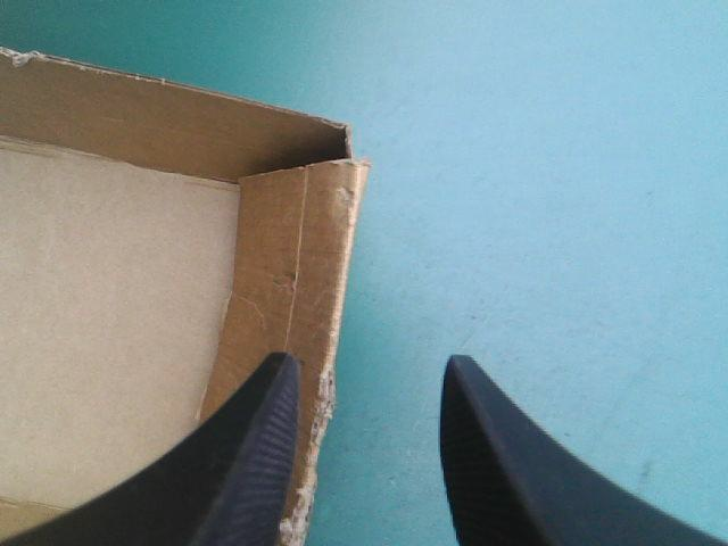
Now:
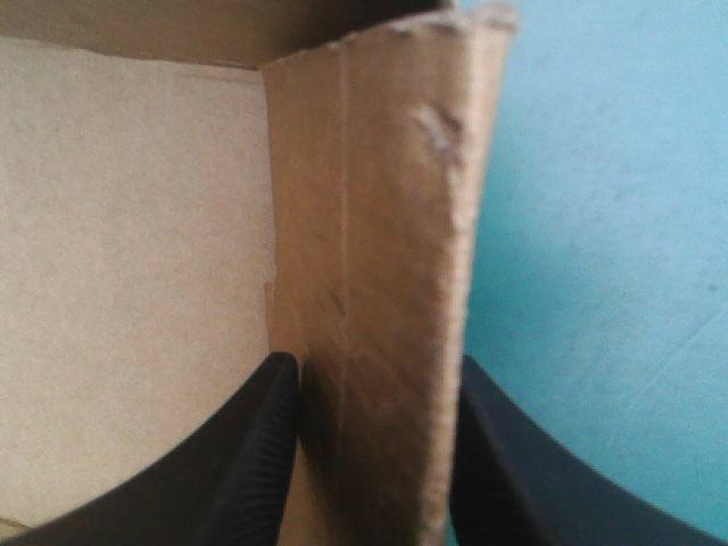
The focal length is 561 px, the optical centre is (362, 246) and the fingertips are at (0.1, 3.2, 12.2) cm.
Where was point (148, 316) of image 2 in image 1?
[140, 332]
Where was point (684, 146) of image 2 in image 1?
[460, 241]
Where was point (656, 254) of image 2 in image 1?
[446, 298]
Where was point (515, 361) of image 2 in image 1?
[370, 361]
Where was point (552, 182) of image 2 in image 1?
[393, 257]
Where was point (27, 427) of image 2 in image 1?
[28, 416]
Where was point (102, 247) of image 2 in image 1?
[116, 284]
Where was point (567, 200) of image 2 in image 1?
[401, 267]
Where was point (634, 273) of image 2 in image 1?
[434, 308]
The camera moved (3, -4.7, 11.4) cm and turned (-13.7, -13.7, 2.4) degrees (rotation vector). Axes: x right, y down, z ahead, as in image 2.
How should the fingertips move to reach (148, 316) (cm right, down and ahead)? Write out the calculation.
Same point in image 1: (140, 332)
Lens distortion: small
With the camera's turn undone = (140, 332) rotated by (13.7, 13.7, -2.4) degrees = (287, 201)
Shift in x = 287 − 148 = 139 px
Pixels from centre = 287 − 362 = -75 px
Depth = (focal length × move right − pixels from centre × move ahead) ÷ shift = (561 × 3 − (-75) × 11.4) ÷ 139 = (1683 − (-855)) ÷ 139 = 2538 ÷ 139 = 18.3 cm
Right of the camera = (x − centre x) × depth ÷ focal length = (148 − 362) × 18.3 ÷ 561 = -7.0 cm
Down from the camera = (y − centre y) × depth ÷ focal length = (316 − 246) × 18.3 ÷ 561 = 2.3 cm
From the fingertips = (right, down, depth) − fingertips = (-7.0, 2.3, 18.3) − (0.1, 3.2, 12.2) = (-7.1, -0.9, 6.1) cm
Would the fingertips close on that exact spot? no
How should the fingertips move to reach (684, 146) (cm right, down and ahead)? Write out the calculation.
Same point in image 1: (460, 241)
Lens distortion: small
With the camera's turn undone = (460, 241) rotated by (13.7, 13.7, -2.4) degrees = (611, 90)
Shift in x = 611 − 684 = -73 px
Pixels from centre = 611 − 362 = 249 px
Depth = (focal length × move right − pixels from centre × move ahead) ÷ shift = (561 × 3 − 249 × 11.4) ÷ (-73) = (1683 − 2838.6) ÷ (-73) = -1155.6 ÷ (-73) = 15.8 cm
Right of the camera = (x − centre x) × depth ÷ focal length = (684 − 362) × 15.8 ÷ 561 = 9.1 cm
Down from the camera = (y − centre y) × depth ÷ focal length = (146 − 246) × 15.8 ÷ 561 = -2.8 cm
From the fingertips = (right, down, depth) − fingertips = (9.1, -2.8, 15.8) − (0.1, 3.2, 12.2) = (9.0, -6.0, 3.6) cm
Would the fingertips close on that exact spot? no
